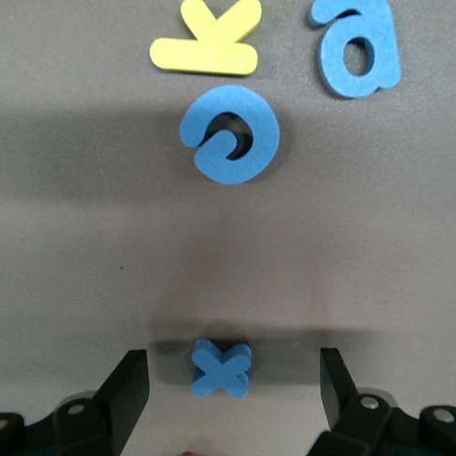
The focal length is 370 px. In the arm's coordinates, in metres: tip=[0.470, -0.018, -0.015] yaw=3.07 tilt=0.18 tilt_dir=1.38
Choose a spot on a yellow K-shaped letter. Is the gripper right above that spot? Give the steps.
Yellow K-shaped letter: pixel (216, 51)
Spot straight below the gripper: (233, 363)
Gap right in the picture ≈ 0.000 m
Gap up in the picture ≈ 0.124 m
Picture right, in the arm's axes = (cos(yaw), sin(yaw)) = (cos(3.07), sin(3.07)) = (-0.997, 0.072)
Picture up, in the arm's axes = (-sin(yaw), cos(yaw)) = (-0.072, -0.997)
Move = gap right * picture right + gap up * picture up = 0.000 * (-0.997, 0.072) + 0.124 * (-0.072, -0.997) = (-0.009, -0.124) m
New position = tip + move = (0.470, -0.018) + (-0.009, -0.124) = (0.461, -0.142) m
Length of the move = sqrt((-0.009)^2 + (-0.124)^2) = 0.124 m
Lined up (within 0.02 m)? 0.124 >= 0.02, so no
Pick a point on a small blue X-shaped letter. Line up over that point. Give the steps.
Small blue X-shaped letter: pixel (220, 370)
Spot straight below the gripper: (233, 363)
Gap right in the picture ≈ -0.003 m
Gap up in the picture ≈ 0.007 m
Picture right, in the arm's axes = (cos(yaw), sin(yaw)) = (cos(3.07), sin(3.07)) = (-0.997, 0.072)
Picture up, in the arm's axes = (-sin(yaw), cos(yaw)) = (-0.072, -0.997)
Move = gap right * picture right + gap up * picture up = -0.003 * (-0.997, 0.072) + 0.007 * (-0.072, -0.997) = (0.002, -0.007) m
New position = tip + move = (0.470, -0.018) + (0.002, -0.007) = (0.472, -0.025) m
Length of the move = sqrt(0.002^2 + (-0.007)^2) = 0.007 m
Already lined up (within 0.02 m)? 0.007 < 0.02, so yes
